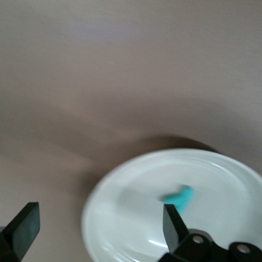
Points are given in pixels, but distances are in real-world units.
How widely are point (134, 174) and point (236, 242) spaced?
0.392 ft

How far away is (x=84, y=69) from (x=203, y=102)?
113 mm

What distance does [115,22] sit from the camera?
0.18 meters

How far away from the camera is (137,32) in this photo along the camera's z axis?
0.591 feet

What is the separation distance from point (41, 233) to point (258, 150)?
265 mm

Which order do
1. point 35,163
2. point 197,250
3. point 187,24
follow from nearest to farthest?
1. point 197,250
2. point 187,24
3. point 35,163

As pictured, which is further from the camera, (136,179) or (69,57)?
(136,179)

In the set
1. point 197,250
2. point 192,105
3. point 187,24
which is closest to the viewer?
point 197,250

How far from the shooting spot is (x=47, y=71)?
191 millimetres

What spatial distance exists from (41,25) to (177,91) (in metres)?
0.13

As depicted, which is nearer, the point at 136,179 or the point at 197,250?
the point at 197,250

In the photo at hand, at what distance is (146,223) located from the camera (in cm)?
24.1

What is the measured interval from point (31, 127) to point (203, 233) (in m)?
0.18

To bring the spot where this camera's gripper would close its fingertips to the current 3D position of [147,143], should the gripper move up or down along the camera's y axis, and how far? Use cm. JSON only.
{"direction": "up", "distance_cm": 4.8}

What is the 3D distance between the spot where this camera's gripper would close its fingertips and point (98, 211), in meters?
0.07

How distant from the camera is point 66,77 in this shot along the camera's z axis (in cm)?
19.3

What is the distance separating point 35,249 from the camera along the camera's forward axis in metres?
0.27

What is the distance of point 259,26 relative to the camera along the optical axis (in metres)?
0.18

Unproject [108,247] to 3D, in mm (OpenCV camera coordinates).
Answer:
(-26, 139, 248)

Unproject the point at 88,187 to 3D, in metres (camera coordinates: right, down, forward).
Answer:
(-0.047, 0.064, 0.232)

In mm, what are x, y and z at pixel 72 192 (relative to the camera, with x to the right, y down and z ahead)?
(-66, 70, 235)

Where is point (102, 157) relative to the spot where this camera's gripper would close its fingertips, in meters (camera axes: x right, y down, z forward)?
(-0.008, -0.033, 0.057)

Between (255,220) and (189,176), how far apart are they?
0.280 ft

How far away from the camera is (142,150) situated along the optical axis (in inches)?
8.50

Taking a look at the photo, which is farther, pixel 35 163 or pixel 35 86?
pixel 35 163

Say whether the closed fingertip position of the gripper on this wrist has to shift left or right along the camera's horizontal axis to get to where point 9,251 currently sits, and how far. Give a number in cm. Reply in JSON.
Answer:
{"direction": "left", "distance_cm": 3.3}

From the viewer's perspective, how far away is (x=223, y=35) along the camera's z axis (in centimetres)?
18.1
